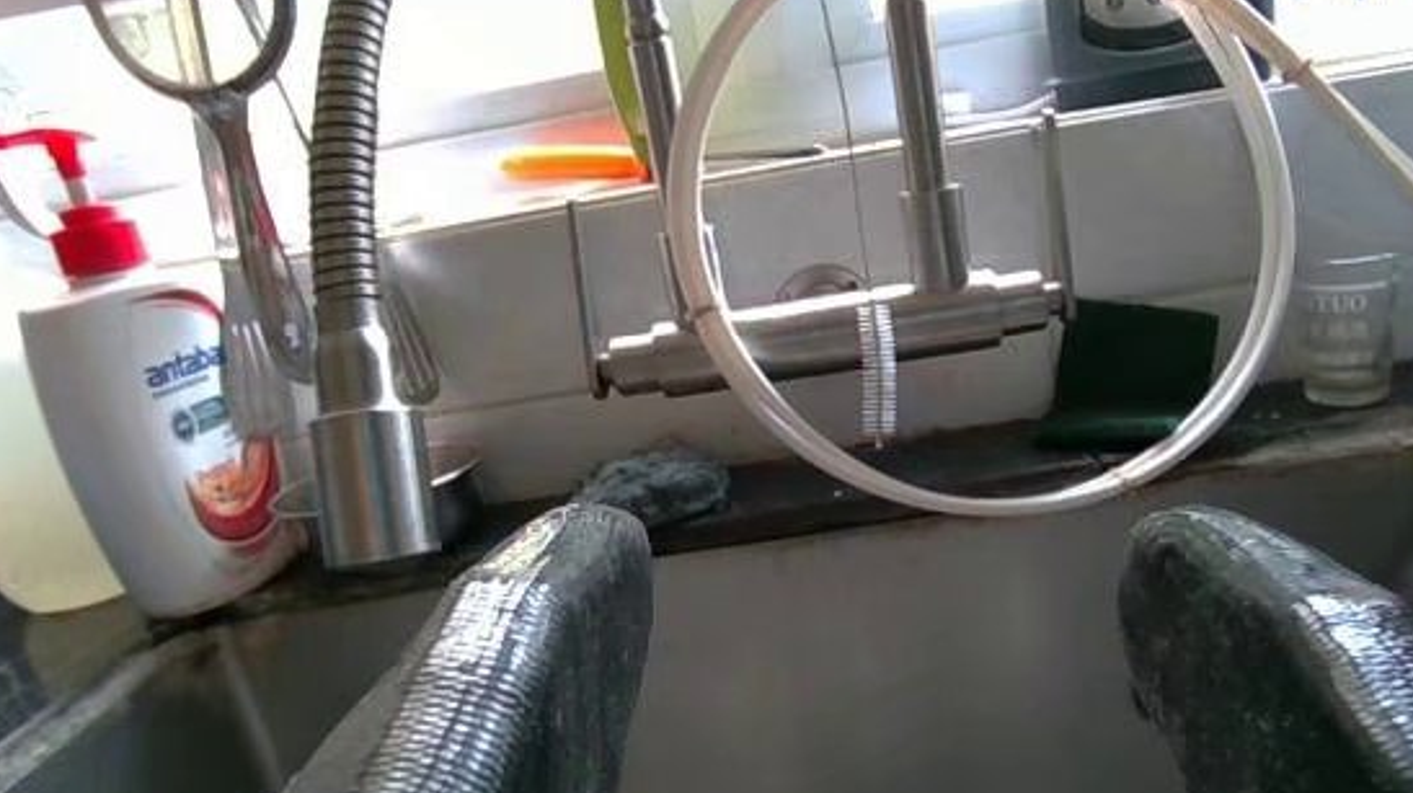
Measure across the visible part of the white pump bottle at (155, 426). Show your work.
True size ≈ 19.8 cm
Endpoints: (37, 130), (225, 600)
Size in the image = √((225 - 37)² + (600 - 130)²) = 506 px
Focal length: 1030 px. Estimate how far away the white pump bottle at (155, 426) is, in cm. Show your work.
Depth = focal length × true size / size in the image = 1030 × 19.8 / 506 = 40.3 cm
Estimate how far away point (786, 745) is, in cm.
44.3
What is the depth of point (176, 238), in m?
0.427
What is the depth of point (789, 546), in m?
0.415
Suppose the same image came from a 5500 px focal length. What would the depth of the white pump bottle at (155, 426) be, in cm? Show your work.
Depth = focal length × true size / size in the image = 5500 × 19.8 / 506 = 215.2 cm
